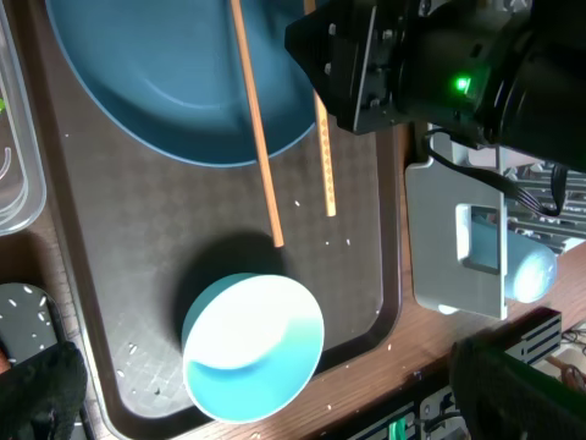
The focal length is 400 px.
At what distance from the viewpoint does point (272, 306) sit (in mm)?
346

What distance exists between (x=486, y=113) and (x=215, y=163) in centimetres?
15.9

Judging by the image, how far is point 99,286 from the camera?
27.8cm

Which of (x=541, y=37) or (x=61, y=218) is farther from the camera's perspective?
(x=61, y=218)

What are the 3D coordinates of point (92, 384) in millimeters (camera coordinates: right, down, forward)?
(-150, 122, 283)

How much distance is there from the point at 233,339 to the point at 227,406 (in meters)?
0.053

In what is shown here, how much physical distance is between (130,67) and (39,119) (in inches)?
2.67

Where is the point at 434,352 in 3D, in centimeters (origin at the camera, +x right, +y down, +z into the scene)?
(17.1, 16.2, 49.7)

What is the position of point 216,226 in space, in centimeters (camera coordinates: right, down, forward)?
(-6.2, 0.5, 31.8)

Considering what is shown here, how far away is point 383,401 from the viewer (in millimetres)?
462

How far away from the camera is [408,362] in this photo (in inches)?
18.71

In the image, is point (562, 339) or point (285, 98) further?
point (562, 339)

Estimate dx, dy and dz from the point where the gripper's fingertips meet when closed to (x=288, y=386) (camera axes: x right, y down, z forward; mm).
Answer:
(4, 106, 238)

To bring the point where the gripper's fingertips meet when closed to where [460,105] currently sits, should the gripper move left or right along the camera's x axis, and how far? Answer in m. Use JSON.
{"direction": "right", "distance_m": 0.083}

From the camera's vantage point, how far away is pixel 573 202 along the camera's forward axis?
56.2 centimetres

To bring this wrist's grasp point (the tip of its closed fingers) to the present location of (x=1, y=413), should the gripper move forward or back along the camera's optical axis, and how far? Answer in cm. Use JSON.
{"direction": "back", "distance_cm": 3.1}

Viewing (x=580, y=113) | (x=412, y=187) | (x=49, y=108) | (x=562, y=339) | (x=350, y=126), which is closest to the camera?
(x=580, y=113)

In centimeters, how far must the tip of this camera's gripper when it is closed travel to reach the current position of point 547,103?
14.6

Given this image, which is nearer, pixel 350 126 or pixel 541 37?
pixel 541 37

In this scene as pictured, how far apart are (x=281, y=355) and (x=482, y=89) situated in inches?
10.41

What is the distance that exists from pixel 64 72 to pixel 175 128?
7.9 centimetres

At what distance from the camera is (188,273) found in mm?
312

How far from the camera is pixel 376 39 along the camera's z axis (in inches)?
7.33

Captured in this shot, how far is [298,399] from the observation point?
0.398 metres

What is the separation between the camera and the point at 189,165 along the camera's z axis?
0.298 m

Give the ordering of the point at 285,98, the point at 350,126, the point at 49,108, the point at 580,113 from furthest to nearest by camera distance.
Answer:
1. the point at 285,98
2. the point at 49,108
3. the point at 350,126
4. the point at 580,113

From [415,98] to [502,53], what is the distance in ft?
0.132
